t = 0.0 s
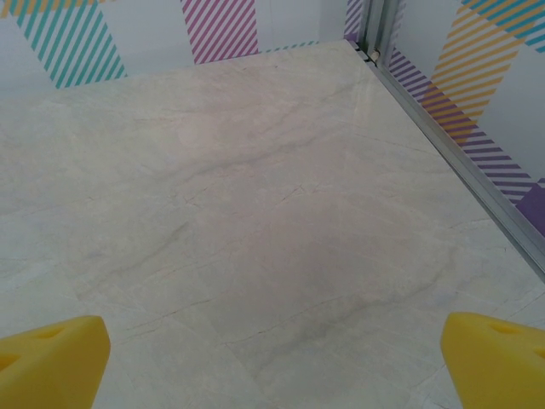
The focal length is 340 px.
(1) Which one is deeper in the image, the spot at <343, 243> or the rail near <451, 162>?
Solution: The rail near <451, 162>
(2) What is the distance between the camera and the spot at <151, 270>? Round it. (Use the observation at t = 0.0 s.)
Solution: Roughly 0.25 metres
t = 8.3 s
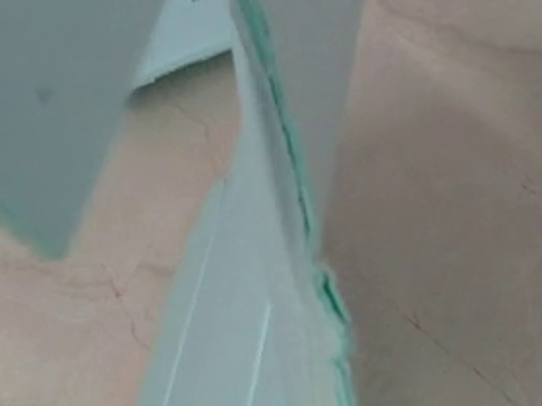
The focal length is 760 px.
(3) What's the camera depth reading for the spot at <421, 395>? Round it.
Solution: Roughly 0.30 metres
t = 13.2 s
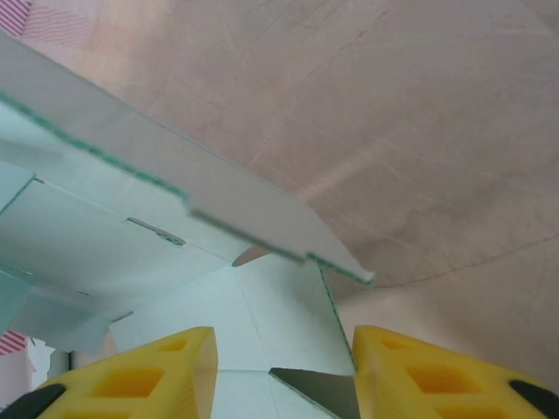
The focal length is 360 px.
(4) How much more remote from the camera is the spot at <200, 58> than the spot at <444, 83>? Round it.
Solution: Roughly 0.08 metres
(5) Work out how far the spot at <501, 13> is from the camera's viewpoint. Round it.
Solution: Roughly 0.08 metres
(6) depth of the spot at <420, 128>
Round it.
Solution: Roughly 0.10 metres
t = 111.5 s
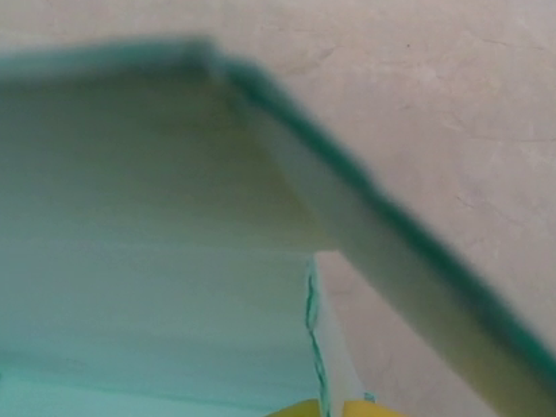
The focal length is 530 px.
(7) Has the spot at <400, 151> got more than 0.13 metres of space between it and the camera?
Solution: Yes
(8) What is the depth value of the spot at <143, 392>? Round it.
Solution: Roughly 0.21 metres
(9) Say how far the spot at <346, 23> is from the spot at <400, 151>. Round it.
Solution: Roughly 0.10 metres
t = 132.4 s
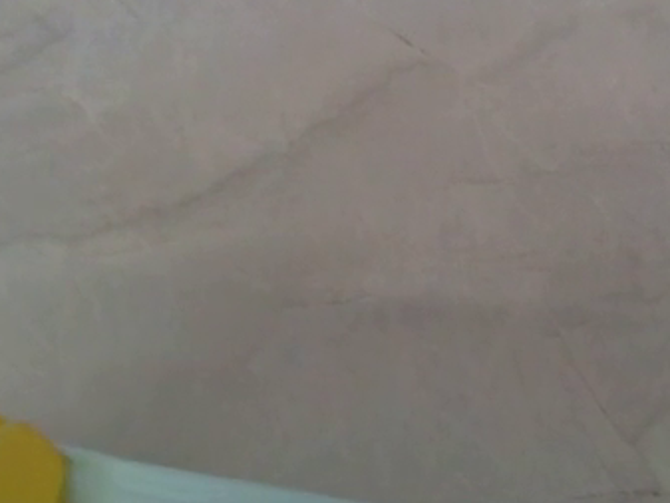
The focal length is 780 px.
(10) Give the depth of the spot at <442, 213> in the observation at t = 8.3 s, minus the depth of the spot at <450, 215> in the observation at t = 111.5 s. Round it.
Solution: 0.11 metres
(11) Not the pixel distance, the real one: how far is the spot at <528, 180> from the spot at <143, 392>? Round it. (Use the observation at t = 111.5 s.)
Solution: Roughly 0.19 metres
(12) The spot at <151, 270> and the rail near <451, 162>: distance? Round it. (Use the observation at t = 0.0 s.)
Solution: Roughly 0.30 metres
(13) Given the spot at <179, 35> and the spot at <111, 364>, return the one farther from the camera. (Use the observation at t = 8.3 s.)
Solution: The spot at <179, 35>
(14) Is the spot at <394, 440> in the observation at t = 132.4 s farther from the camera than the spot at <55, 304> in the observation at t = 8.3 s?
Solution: No
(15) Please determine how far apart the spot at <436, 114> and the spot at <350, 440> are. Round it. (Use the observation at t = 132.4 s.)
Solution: Roughly 0.13 metres
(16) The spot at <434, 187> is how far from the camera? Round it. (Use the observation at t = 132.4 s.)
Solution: Roughly 0.29 metres
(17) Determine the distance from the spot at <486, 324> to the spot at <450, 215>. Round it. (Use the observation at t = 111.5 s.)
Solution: Roughly 0.05 metres
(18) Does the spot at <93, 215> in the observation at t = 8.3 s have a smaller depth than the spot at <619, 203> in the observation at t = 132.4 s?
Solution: No
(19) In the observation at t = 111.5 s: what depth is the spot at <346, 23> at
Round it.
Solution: Roughly 0.31 metres
